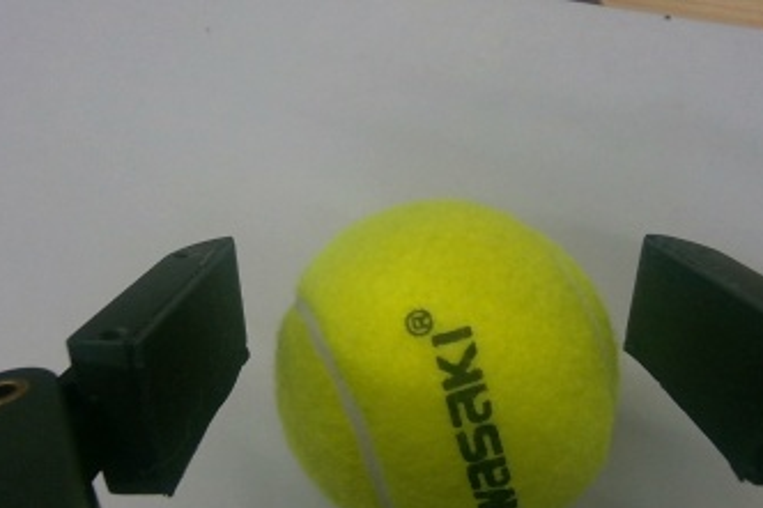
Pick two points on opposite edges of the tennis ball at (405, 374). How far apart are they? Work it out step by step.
Actual size ≈ 5.9 cm
Opposite edges: (276, 374), (617, 374)
Size in pixels = 617 - 276 = 341 px
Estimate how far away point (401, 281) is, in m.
0.077
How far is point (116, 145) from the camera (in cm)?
19.6
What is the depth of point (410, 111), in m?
0.180
